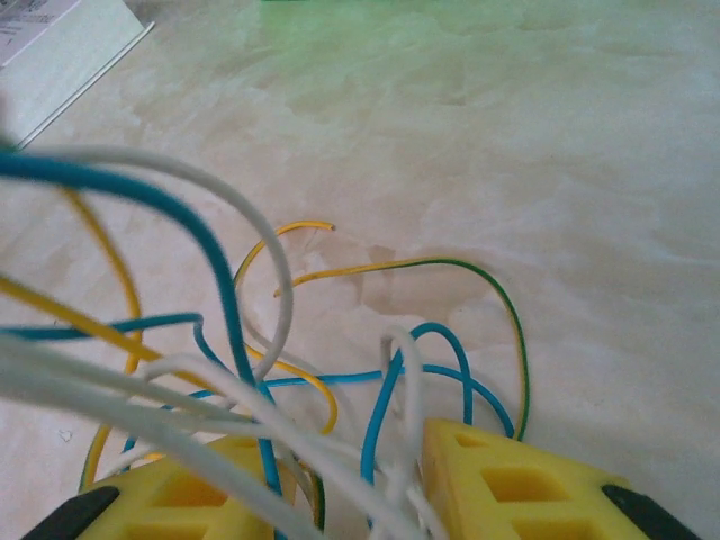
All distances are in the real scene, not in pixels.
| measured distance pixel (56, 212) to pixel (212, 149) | 10.0 centimeters. |
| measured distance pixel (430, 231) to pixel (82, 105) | 29.9 centimeters. |
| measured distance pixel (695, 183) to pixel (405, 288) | 7.9 centimeters. |
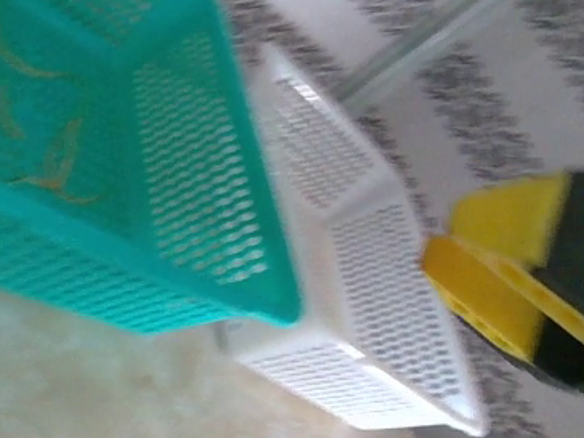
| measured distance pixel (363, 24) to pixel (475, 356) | 41.3 centimeters. |
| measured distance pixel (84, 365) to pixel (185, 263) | 10.6 centimeters. |
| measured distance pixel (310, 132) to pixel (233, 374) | 31.6 centimeters. |
